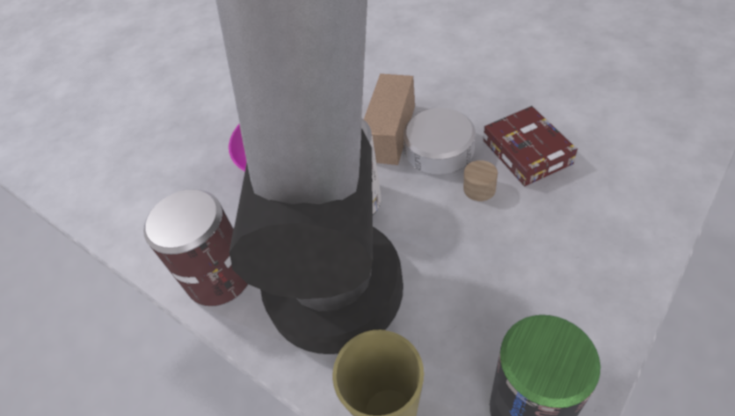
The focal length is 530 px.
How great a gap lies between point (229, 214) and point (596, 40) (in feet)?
1.831

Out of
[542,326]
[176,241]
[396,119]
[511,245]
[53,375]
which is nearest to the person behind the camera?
[542,326]

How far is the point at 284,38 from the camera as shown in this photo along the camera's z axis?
0.266 meters

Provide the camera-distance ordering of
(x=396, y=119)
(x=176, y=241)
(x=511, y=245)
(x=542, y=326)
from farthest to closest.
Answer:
(x=396, y=119), (x=511, y=245), (x=176, y=241), (x=542, y=326)

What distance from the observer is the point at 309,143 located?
327 millimetres

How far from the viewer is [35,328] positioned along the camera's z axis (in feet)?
5.429

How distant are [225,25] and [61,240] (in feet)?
6.180

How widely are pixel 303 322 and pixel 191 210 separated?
14.8cm

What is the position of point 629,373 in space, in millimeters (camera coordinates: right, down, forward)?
(231, 145, 468)

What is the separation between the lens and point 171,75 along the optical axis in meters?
0.816

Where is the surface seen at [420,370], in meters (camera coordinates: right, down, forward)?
(0.039, 0.119, 0.388)

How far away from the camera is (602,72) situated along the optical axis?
709 mm

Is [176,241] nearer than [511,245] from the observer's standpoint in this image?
Yes

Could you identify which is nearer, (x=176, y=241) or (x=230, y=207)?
(x=176, y=241)

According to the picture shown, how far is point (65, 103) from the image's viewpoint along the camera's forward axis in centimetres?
80.3

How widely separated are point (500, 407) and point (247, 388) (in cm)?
118.8

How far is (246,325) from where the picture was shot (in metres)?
0.539

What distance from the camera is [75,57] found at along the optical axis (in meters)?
0.877

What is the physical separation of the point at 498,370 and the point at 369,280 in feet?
0.552

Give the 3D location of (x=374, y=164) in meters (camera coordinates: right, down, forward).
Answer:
(0.008, -0.045, 0.561)

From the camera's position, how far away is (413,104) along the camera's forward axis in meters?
0.697

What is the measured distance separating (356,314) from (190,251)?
0.527ft

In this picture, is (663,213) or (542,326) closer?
(542,326)
